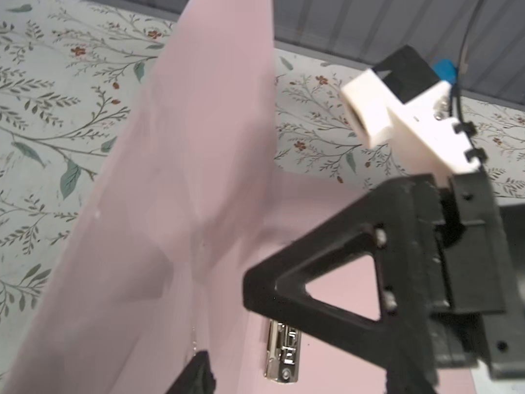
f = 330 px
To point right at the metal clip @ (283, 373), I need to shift 11 mm to the left and 176 mm down.
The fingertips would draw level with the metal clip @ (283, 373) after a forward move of 120 mm.
